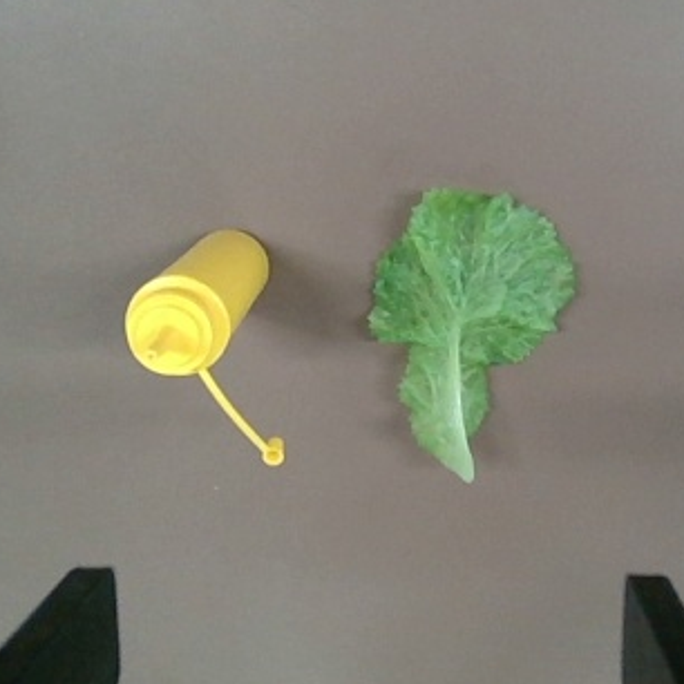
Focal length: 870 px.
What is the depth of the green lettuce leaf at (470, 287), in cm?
52.6
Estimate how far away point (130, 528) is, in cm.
56.9
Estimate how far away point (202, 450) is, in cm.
55.7
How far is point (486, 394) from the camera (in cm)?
54.2
